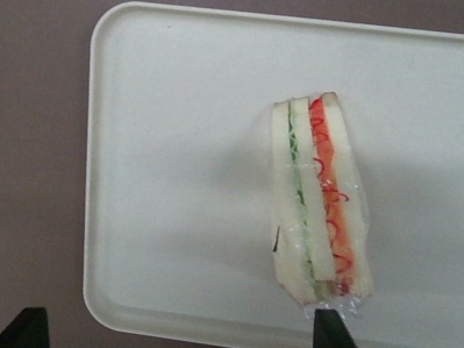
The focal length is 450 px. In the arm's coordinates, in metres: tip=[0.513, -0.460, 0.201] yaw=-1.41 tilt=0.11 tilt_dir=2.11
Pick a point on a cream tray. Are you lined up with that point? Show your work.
Cream tray: at (181, 142)
Spot straight below the gripper: (227, 186)
Error right in the image ≈ -0.035 m
Error up in the image ≈ 0.034 m
Image right, in the arm's axes = (cos(yaw), sin(yaw)) = (cos(-1.41), sin(-1.41)) = (0.160, -0.987)
Image up, in the arm's axes = (-sin(yaw), cos(yaw)) = (0.987, 0.160)
Move = error right × image right + error up × image up = -0.035 × (0.160, -0.987) + 0.034 × (0.987, 0.160) = (0.028, 0.040) m
New position = tip + move = (0.513, -0.460) + (0.028, 0.040) = (0.541, -0.420) m
Distance to move = √(0.028² + 0.040²) = 0.049 m
Lined up (within 0.02 m)? 0.049 ≥ 0.02, so no
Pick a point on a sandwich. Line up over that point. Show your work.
Sandwich: at (320, 205)
Spot straight below the gripper: (227, 186)
Error right in the image ≈ 0.064 m
Error up in the image ≈ 0.005 m, ignoring height (the point only appears below the landing spot because of the viewpoint)
Image right, in the arm's axes = (cos(yaw), sin(yaw)) = (cos(-1.41), sin(-1.41)) = (0.160, -0.987)
Image up, in the arm's axes = (-sin(yaw), cos(yaw)) = (0.987, 0.160)
Move = error right × image right + error up × image up = 0.064 × (0.160, -0.987) + 0.005 × (0.987, 0.160) = (0.015, -0.062) m
New position = tip + move = (0.513, -0.460) + (0.015, -0.062) = (0.528, -0.522) m
Distance to move = √(0.015² + (-0.062)²) = 0.064 m
Lined up before moving (within 0.02 m)? 0.064 ≥ 0.02, so no
